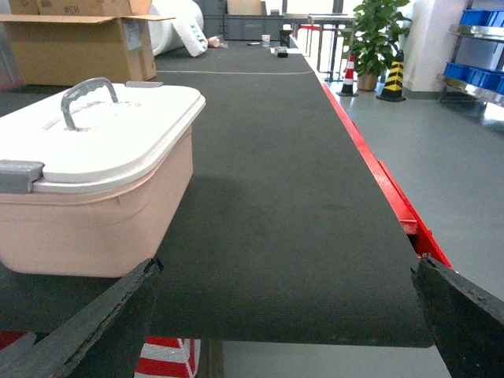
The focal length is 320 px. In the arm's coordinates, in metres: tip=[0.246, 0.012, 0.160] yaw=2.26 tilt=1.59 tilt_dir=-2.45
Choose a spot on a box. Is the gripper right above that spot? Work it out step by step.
Box: pixel (95, 212)
Where the gripper would land: below the image
Error right in the image ~ -0.169 m
Error up in the image ~ 0.180 m
Image right, in the arm's axes = (cos(yaw), sin(yaw)) = (cos(2.26), sin(2.26)) = (-0.636, 0.772)
Image up, in the arm's axes = (-sin(yaw), cos(yaw)) = (-0.772, -0.636)
Move = error right * image right + error up * image up = -0.169 * (-0.636, 0.772) + 0.180 * (-0.772, -0.636) = (-0.031, -0.245) m
New position = tip + move = (0.246, 0.012) + (-0.031, -0.245) = (0.215, -0.233) m
Length of the move = sqrt((-0.031)**2 + (-0.245)**2) = 0.247 m
Lined up (within 0.02 m)? 0.247 >= 0.02, so no
